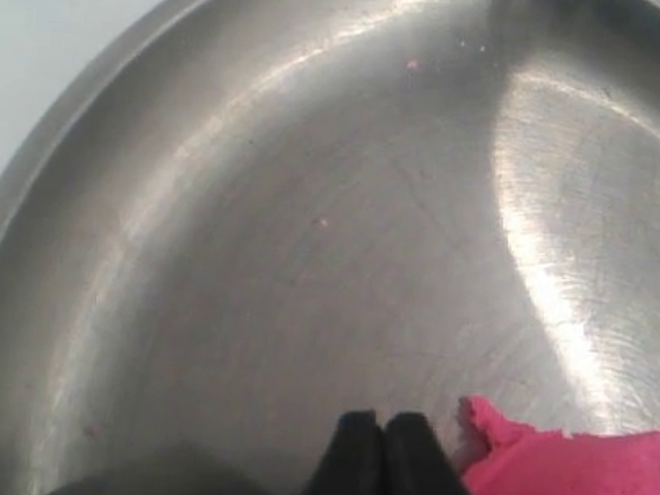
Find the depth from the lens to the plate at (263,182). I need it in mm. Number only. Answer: 142
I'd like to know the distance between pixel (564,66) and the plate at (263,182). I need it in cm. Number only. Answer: 9.2
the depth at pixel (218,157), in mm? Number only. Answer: 137
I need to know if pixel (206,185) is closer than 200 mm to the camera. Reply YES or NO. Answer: YES
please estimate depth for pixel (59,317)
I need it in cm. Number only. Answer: 11.2
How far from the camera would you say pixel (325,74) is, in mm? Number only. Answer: 156
